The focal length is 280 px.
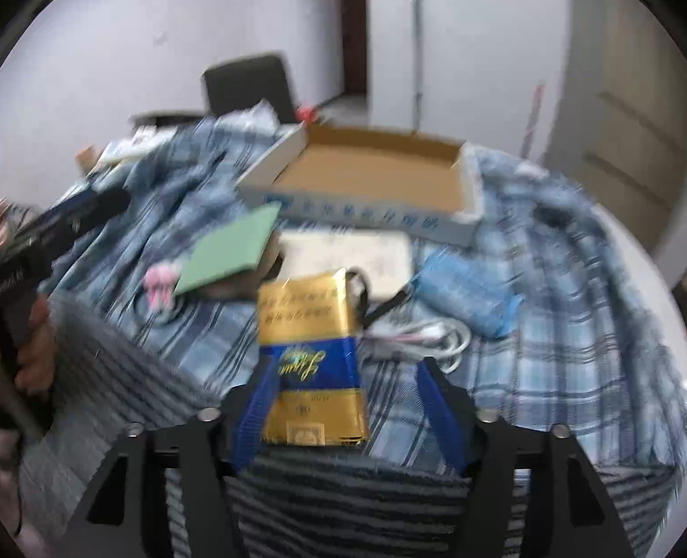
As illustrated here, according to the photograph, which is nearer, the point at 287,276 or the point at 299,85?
the point at 287,276

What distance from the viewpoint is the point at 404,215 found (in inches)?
9.26

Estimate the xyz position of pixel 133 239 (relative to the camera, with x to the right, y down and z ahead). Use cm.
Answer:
(-25.4, -5.0, 25.8)

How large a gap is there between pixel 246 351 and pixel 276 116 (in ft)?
3.706

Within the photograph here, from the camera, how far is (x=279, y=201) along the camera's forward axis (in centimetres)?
26.2

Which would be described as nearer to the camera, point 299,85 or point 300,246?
point 300,246

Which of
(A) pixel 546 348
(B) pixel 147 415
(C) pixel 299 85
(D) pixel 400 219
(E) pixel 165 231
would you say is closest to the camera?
(B) pixel 147 415

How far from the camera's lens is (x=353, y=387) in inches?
4.52

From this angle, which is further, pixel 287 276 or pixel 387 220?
pixel 387 220

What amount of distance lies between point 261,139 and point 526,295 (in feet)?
1.350

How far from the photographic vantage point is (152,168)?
1.055 ft

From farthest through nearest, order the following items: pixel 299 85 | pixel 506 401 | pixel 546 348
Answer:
pixel 299 85, pixel 546 348, pixel 506 401

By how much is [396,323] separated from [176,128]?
622 mm

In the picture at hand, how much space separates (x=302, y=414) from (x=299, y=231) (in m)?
0.171

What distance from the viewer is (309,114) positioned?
7.340 feet

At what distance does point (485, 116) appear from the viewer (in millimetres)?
1036

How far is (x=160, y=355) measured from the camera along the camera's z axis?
0.569 feet

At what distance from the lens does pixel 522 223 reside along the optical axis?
261 millimetres

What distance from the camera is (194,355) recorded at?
175mm

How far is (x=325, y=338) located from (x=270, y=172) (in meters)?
0.262

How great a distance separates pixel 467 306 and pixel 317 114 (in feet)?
11.417

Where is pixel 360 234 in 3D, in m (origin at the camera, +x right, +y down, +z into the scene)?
(0.015, -0.040, 0.242)

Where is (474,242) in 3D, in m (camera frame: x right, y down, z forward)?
(0.131, -0.037, 0.251)
